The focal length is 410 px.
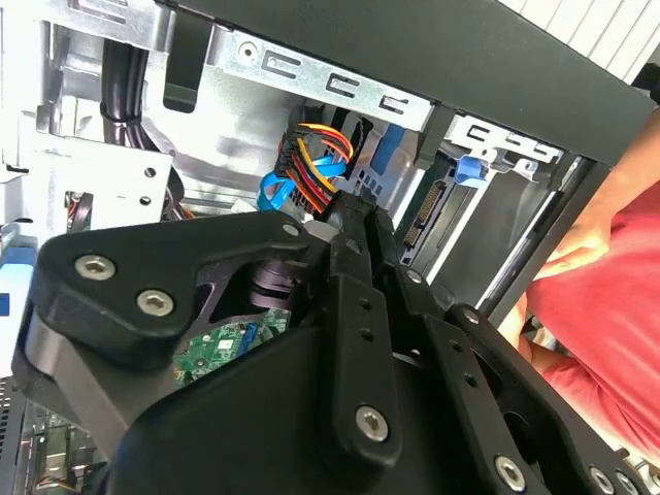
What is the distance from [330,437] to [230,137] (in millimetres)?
274

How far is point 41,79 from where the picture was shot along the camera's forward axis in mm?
106

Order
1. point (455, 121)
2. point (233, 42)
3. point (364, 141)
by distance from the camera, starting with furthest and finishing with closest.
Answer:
point (364, 141), point (455, 121), point (233, 42)

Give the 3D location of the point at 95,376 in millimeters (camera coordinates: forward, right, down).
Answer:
(63, -36, 20)

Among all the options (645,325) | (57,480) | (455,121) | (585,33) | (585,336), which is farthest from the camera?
(585,336)

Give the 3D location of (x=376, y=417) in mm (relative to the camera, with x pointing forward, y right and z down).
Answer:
(65, 8, 27)

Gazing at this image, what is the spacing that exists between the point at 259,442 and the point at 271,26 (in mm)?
104

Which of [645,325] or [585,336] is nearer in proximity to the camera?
[645,325]

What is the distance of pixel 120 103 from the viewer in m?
0.135

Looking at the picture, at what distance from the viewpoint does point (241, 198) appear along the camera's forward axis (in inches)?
13.24

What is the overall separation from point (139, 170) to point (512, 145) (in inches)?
6.05

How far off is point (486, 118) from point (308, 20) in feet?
0.275

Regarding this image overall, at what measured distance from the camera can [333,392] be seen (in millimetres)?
66

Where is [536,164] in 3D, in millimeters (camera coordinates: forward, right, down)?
(213, 110, -43)

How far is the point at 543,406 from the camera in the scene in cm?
9.2

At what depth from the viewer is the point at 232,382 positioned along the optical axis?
0.067 metres

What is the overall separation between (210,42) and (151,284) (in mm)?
73

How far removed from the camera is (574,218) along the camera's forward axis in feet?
0.754

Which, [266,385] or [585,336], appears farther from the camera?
[585,336]

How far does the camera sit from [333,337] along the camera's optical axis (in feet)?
0.260

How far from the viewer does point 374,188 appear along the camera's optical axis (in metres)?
0.227

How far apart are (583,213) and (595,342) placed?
300mm

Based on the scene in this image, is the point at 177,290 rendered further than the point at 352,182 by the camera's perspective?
No
